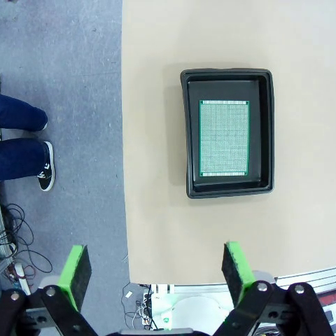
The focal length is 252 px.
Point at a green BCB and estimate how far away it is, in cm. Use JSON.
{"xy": [224, 137], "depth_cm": 38.3}
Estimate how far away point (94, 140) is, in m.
1.28
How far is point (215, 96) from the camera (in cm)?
36.9
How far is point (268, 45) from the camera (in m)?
0.35
